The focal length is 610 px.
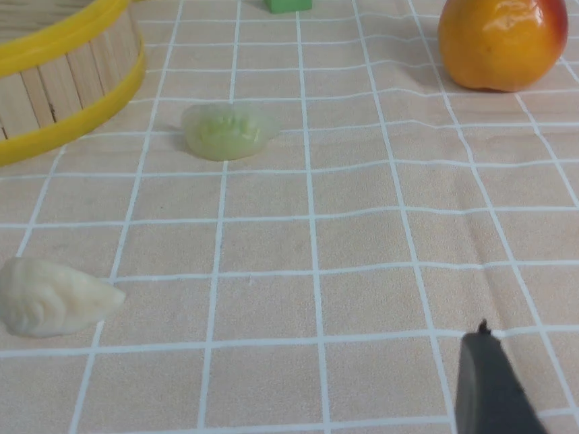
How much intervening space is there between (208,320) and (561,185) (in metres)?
0.208

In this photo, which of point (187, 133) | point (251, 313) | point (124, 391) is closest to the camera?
point (124, 391)

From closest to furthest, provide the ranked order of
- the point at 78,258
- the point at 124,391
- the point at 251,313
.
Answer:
the point at 124,391 → the point at 251,313 → the point at 78,258

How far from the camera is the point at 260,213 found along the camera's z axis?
32.9cm

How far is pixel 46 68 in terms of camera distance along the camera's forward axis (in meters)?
0.350

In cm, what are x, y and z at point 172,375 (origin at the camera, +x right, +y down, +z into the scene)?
(-4.9, 6.6, 25.6)

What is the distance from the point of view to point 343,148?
370mm

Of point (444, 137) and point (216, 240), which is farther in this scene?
point (444, 137)

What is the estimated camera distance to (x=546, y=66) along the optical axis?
39.0 cm

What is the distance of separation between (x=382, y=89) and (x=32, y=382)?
0.280 meters

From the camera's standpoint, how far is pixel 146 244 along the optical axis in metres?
0.314

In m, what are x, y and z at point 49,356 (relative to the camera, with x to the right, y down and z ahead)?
(-0.103, 0.060, 0.265)

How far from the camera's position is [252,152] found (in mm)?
370

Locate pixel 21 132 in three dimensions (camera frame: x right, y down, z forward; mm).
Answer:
(-154, -49, 361)

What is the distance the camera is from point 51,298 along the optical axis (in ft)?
0.872

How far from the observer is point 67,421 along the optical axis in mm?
242

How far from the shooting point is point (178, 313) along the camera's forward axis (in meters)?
0.280

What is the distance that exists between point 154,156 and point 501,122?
21.6cm

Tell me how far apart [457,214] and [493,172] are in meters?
0.045

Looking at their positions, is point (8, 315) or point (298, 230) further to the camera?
point (298, 230)

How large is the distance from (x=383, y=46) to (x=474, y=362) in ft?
1.303

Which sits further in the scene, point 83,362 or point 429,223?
point 429,223

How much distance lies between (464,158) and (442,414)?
172 millimetres
